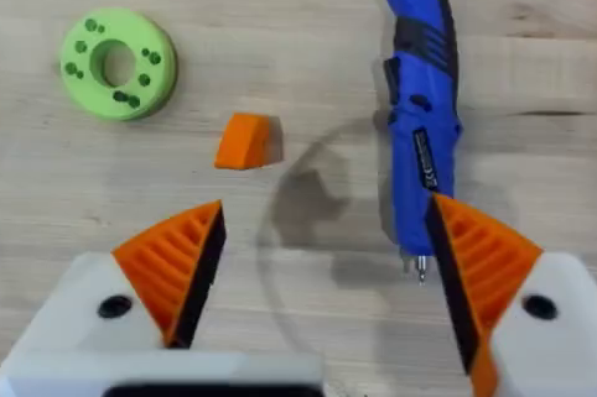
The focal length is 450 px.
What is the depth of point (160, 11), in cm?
37.2
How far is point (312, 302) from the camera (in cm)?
38.3
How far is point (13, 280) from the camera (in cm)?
39.9
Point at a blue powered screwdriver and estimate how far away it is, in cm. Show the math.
Position in the image: (422, 69)
Endpoints: (390, 132), (460, 129)
Apparent size = √((460 - 390)² + (132 - 129)²) = 70 px
True size ≈ 5.2 cm
Distance = focal length × true size / apparent size = 450 × 5.2 / 70 = 33.4 cm
